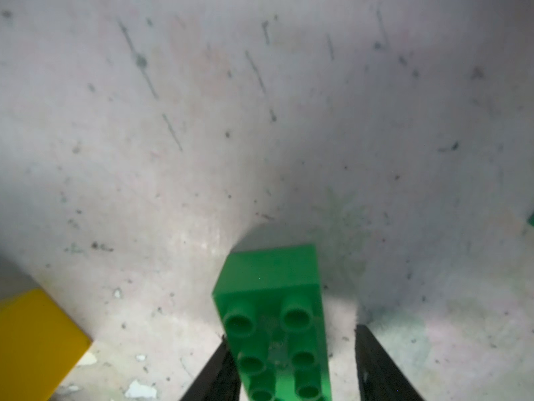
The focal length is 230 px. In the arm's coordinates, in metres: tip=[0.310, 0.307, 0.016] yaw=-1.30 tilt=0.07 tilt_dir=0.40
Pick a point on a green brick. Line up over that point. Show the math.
Green brick: at (267, 294)
Going straight down, the gripper lands at: (295, 336)
Error right in the image ≈ -0.008 m
Error up in the image ≈ 0.036 m
Image right, in the arm's axes = (cos(yaw), sin(yaw)) = (cos(-1.30), sin(-1.30)) = (0.267, -0.964)
Image up, in the arm's axes = (-sin(yaw), cos(yaw)) = (0.964, 0.267)
Move = error right · image right + error up · image up = -0.008 · (0.267, -0.964) + 0.036 · (0.964, 0.267) = (0.033, 0.017) m
Goal = tip + move = (0.310, 0.307) + (0.033, 0.017) = (0.343, 0.324) m
Distance to move = √(0.033² + 0.017²) = 0.037 m
Lined up before moving (within 0.02 m)? 0.037 ≥ 0.02, so no
